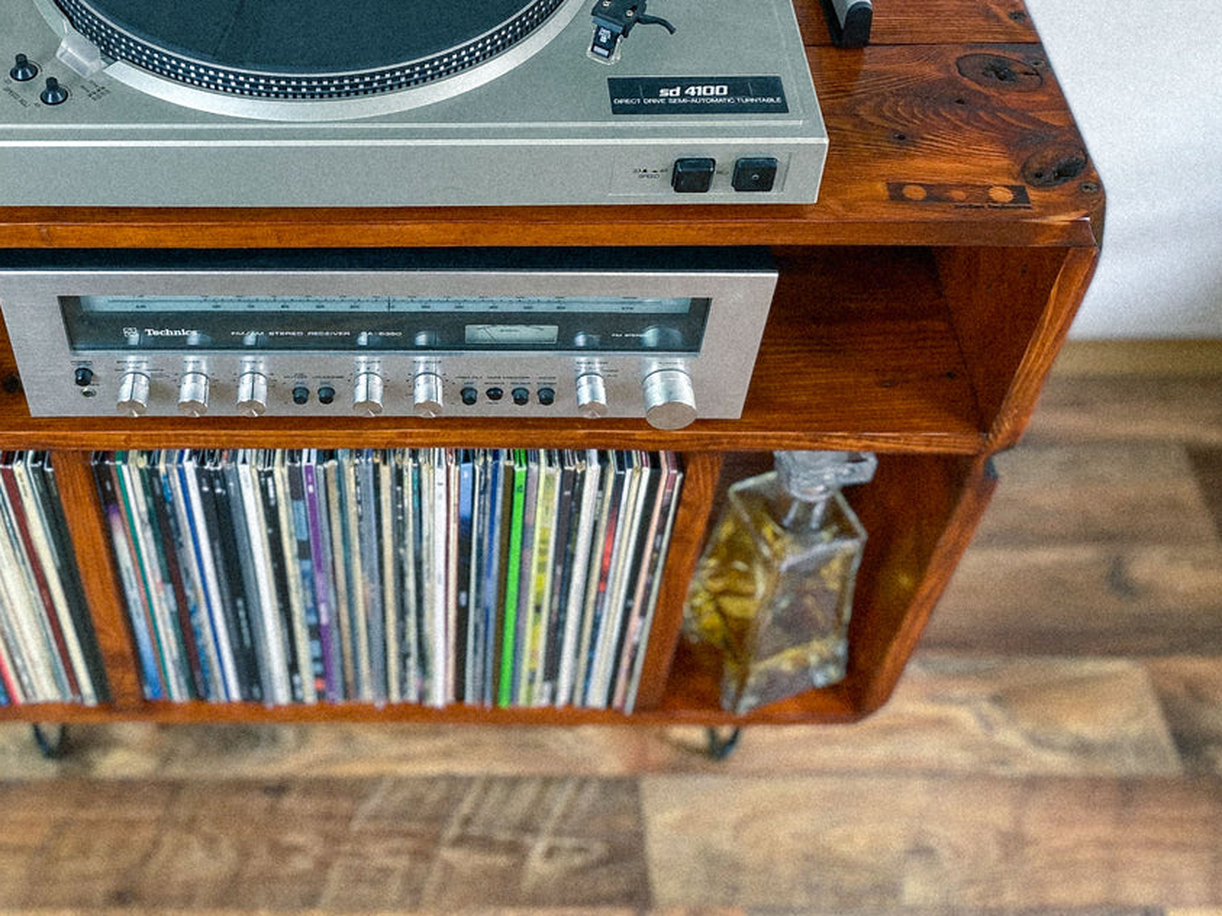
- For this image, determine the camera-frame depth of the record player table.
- around 1.24 m
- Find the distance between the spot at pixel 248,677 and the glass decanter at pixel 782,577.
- around 0.38 m
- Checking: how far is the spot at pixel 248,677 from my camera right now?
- around 1.45 m
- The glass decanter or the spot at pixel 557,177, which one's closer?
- the spot at pixel 557,177
